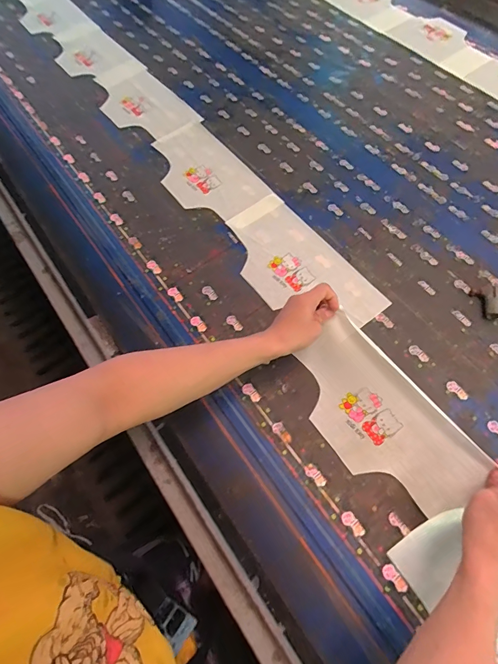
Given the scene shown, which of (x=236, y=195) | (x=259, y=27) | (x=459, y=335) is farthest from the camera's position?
(x=259, y=27)

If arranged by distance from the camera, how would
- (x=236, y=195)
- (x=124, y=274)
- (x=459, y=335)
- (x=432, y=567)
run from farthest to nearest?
(x=236, y=195) → (x=124, y=274) → (x=459, y=335) → (x=432, y=567)

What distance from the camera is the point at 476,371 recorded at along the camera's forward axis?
0.56 metres

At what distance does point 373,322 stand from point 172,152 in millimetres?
576

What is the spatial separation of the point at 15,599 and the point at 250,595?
317 mm

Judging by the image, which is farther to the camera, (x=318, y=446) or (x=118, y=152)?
(x=118, y=152)

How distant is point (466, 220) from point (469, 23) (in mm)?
820

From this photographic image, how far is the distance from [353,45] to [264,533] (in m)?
1.17

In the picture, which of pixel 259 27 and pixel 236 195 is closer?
pixel 236 195

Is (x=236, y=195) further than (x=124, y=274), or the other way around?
(x=236, y=195)

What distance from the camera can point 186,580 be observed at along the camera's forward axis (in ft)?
2.21

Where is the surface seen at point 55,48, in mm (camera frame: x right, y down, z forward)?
(-581, -850, 1071)

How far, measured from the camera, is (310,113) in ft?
2.79

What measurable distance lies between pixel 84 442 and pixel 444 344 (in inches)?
21.19

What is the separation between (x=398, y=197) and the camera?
714 millimetres

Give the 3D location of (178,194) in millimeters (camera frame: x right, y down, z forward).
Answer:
(-147, -284, 738)

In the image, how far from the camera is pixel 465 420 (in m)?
0.53

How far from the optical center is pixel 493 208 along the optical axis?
69.4cm

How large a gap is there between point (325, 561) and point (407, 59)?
1161 millimetres

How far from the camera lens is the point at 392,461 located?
1.631 feet

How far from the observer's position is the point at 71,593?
277 mm

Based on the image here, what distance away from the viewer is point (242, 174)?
75.7 cm

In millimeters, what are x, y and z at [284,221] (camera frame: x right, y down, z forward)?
(68, -214, 691)
